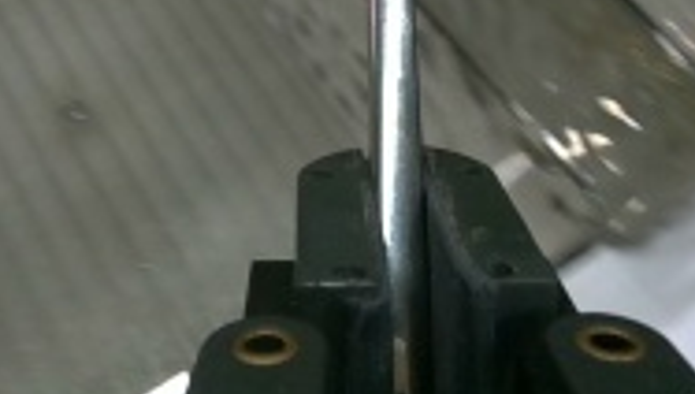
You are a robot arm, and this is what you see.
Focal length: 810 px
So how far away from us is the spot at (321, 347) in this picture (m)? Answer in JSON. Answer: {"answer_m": 0.073}
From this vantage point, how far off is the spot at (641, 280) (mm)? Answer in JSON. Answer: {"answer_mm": 250}
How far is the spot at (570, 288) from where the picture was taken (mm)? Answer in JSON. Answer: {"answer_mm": 246}
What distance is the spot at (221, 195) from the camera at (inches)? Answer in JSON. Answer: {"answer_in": 9.6}
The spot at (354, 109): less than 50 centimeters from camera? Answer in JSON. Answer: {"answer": true}
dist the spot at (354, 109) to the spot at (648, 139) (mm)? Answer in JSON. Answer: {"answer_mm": 87}
